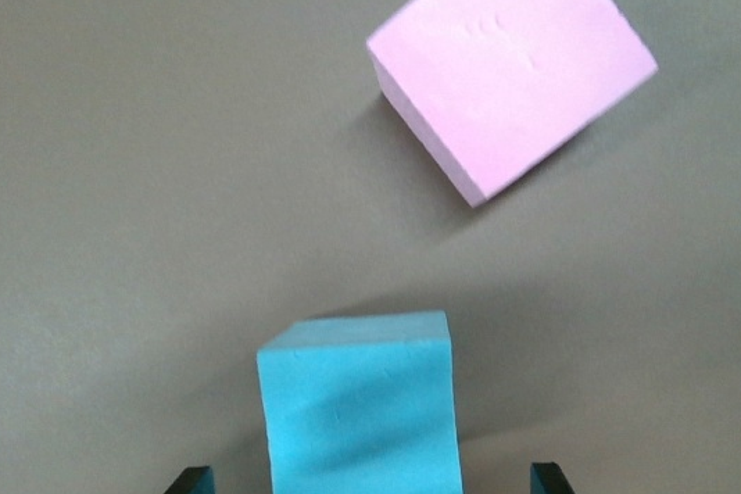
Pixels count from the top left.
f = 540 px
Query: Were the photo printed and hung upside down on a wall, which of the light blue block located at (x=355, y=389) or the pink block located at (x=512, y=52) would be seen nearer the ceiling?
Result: the light blue block
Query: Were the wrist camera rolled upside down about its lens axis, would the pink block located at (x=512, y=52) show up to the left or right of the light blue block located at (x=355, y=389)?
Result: left
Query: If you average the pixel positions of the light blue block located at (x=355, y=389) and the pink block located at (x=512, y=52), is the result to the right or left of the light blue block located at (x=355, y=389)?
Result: right
